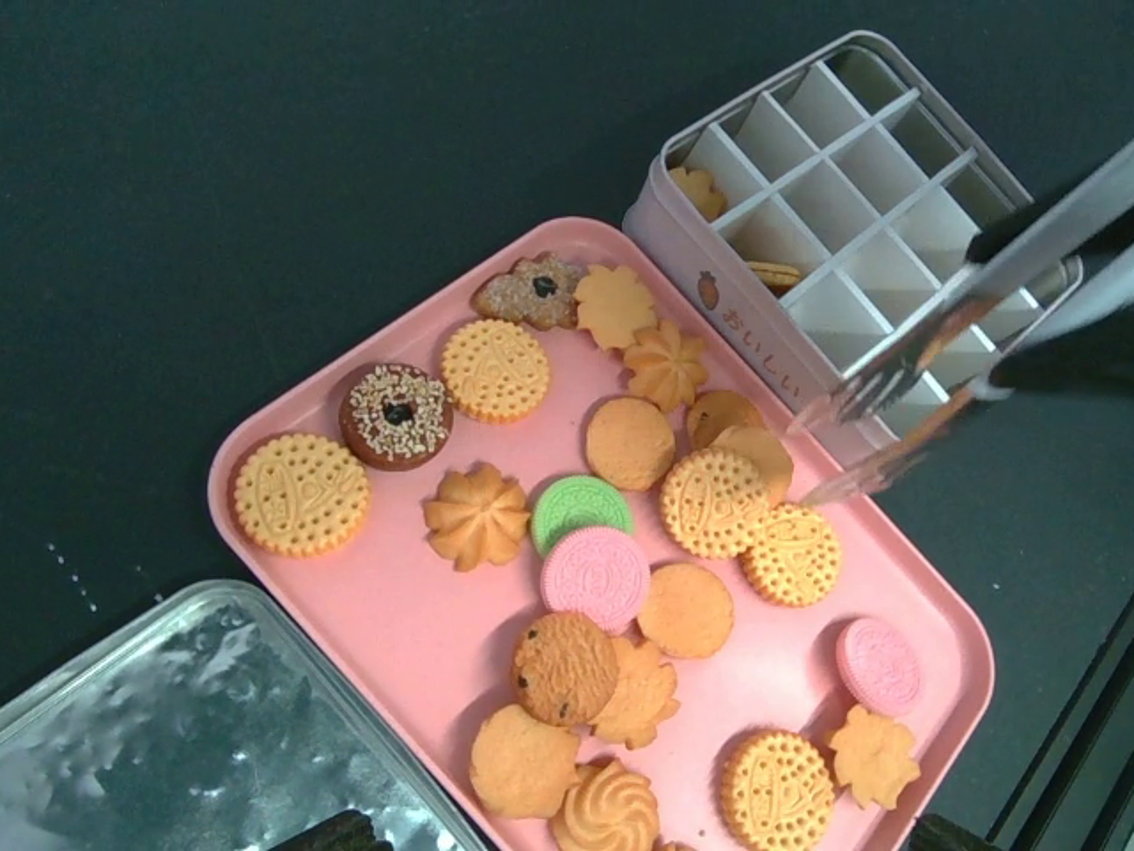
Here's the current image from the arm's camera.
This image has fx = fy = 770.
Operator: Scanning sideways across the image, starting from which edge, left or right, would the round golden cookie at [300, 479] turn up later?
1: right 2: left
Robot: 1
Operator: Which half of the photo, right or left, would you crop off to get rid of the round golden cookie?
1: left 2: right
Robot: 1
